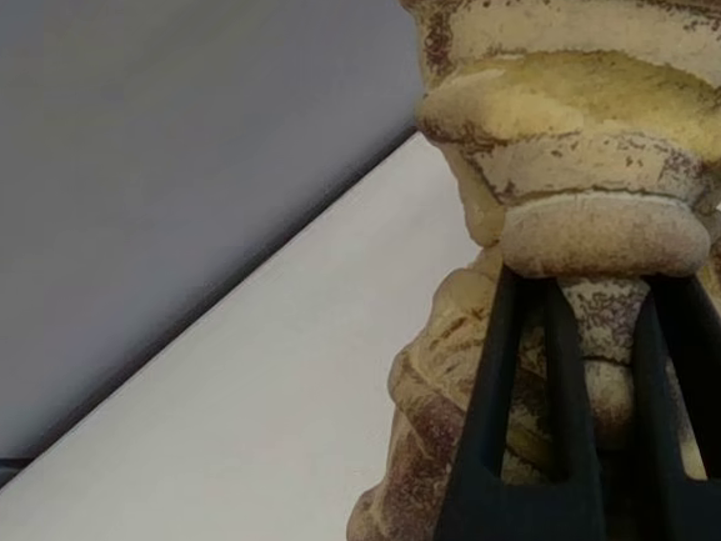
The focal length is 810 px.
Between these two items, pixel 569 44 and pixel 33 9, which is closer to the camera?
pixel 569 44

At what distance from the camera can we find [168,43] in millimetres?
144

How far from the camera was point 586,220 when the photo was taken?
0.096 m

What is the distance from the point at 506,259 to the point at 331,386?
10.6 cm

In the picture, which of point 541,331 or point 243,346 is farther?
point 243,346

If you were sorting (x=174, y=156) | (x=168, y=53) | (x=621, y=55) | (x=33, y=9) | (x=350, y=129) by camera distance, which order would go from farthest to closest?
1. (x=350, y=129)
2. (x=174, y=156)
3. (x=168, y=53)
4. (x=33, y=9)
5. (x=621, y=55)

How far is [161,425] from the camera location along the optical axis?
0.213 metres

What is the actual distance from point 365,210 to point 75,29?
0.095 metres

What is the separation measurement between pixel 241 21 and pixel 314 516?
0.113 m

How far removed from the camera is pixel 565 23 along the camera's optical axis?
0.096 meters

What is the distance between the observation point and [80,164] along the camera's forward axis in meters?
0.154

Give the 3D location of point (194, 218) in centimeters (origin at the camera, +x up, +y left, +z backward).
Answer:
(1.2, 3.5, -18.8)

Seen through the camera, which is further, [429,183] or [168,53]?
[429,183]

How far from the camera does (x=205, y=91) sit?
158 millimetres

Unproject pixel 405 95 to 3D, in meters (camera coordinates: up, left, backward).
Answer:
(0.043, -0.012, -0.201)

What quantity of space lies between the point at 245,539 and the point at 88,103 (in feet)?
0.354

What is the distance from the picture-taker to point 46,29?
5.04 inches

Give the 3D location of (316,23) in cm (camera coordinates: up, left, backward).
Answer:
(4.8, 0.8, -16.2)

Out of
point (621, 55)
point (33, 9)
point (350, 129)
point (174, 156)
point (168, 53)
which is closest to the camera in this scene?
point (621, 55)

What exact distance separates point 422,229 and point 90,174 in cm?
8.1

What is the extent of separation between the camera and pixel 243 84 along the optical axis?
0.163 metres

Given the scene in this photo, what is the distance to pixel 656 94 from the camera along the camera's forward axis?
3.77 inches
